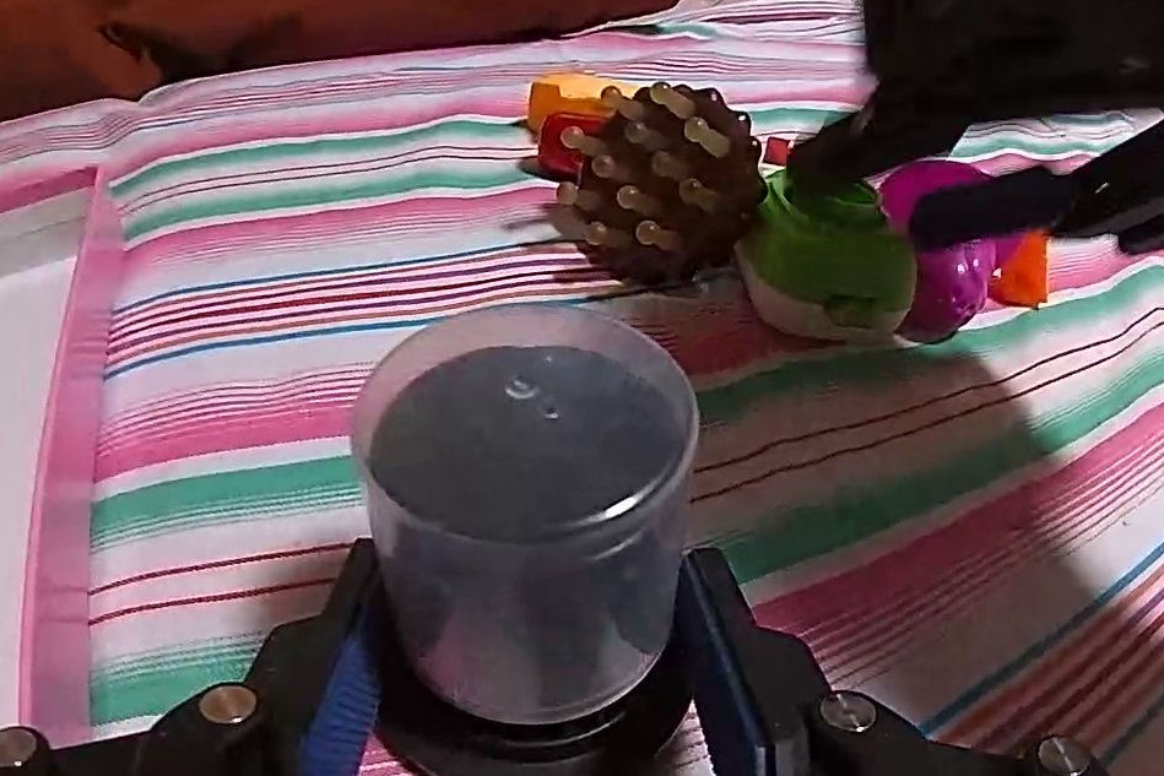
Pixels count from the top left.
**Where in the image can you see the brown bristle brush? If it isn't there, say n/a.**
column 659, row 189

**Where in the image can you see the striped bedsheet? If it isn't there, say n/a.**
column 972, row 489

